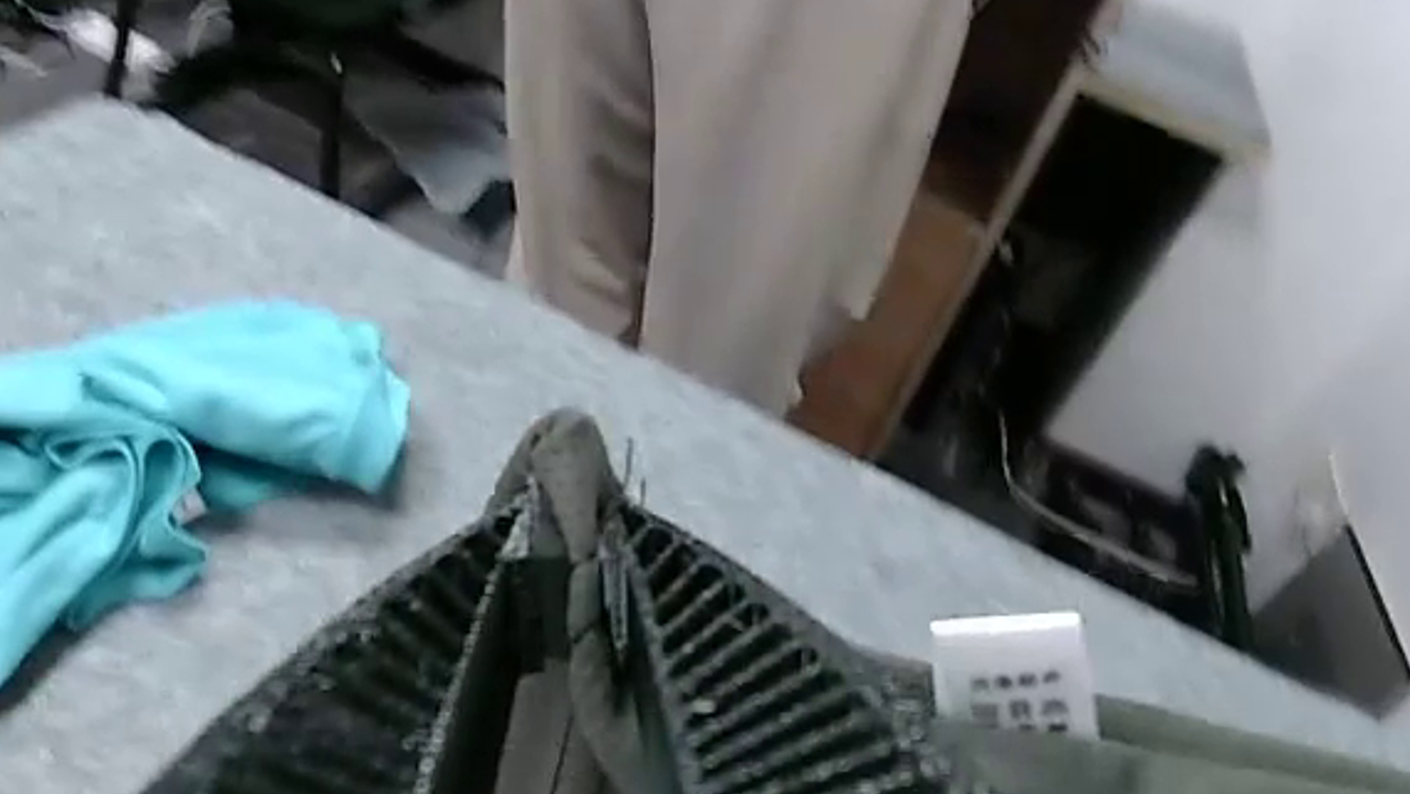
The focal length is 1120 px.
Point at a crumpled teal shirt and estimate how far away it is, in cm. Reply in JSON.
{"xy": [112, 448], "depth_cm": 45.0}
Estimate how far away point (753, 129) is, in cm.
72.0
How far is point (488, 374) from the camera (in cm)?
61.7
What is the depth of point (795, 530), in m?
0.57
